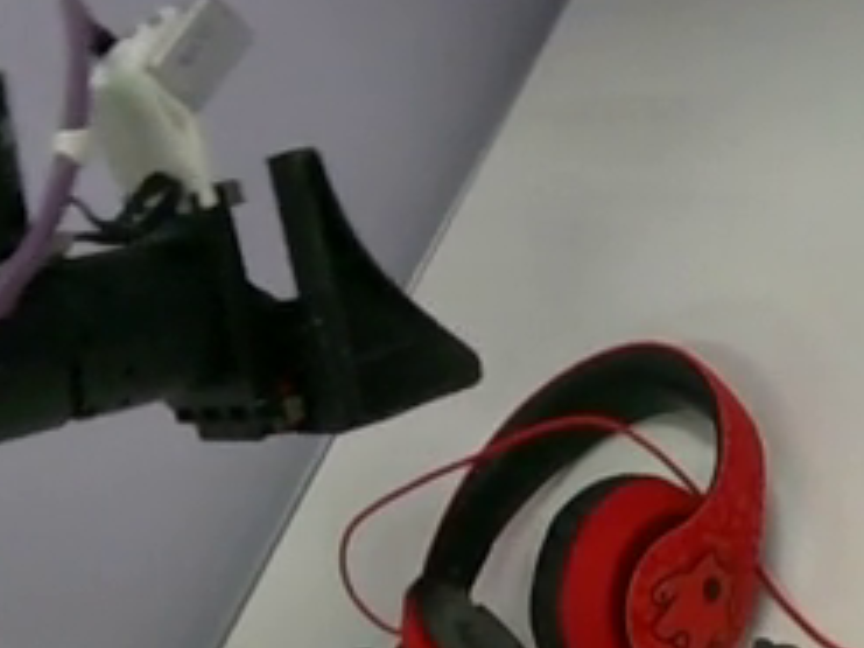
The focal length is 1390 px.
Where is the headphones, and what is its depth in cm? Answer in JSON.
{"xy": [648, 572], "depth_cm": 49.2}
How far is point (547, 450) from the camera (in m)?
0.669
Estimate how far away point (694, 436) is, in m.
0.619
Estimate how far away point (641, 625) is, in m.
0.491
